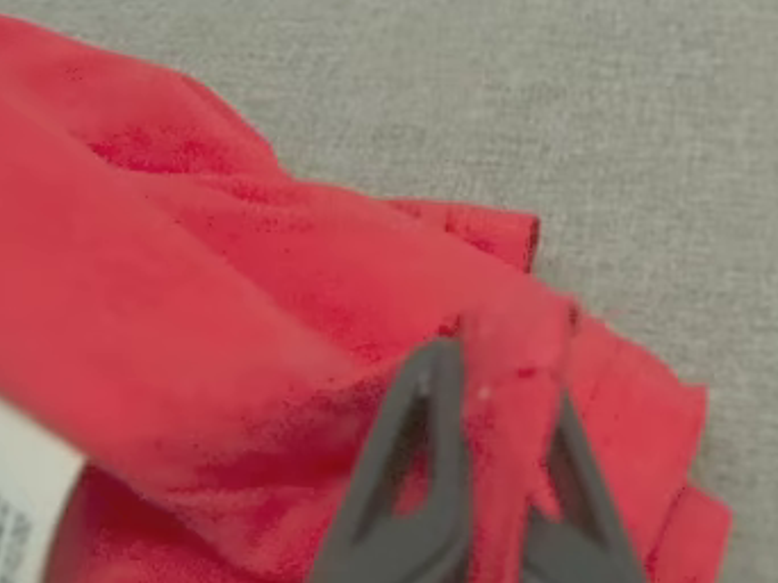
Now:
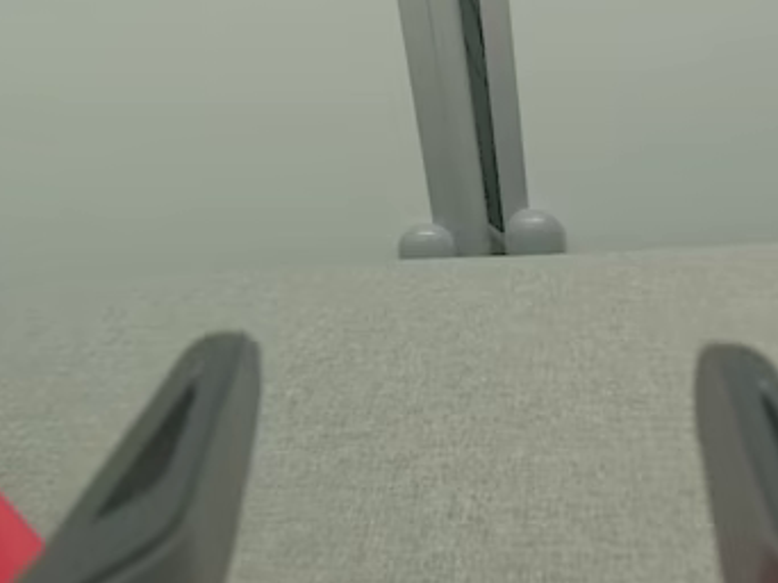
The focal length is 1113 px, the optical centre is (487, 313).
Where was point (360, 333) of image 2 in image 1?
out of view
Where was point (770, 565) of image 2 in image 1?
on the gripper
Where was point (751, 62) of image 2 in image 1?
out of view
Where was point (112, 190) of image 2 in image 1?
out of view
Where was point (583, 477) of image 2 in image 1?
out of view
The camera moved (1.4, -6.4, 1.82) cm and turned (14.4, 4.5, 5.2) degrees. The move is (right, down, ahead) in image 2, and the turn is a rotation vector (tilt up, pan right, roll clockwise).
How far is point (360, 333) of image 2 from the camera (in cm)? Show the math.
Same point in image 1: out of view, so can't triangulate
Depth by eye ~ 37.8 cm
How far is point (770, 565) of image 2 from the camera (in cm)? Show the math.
Same point in image 1: it moves with the camera, so can't triangulate
Depth by eye ~ 8.4 cm
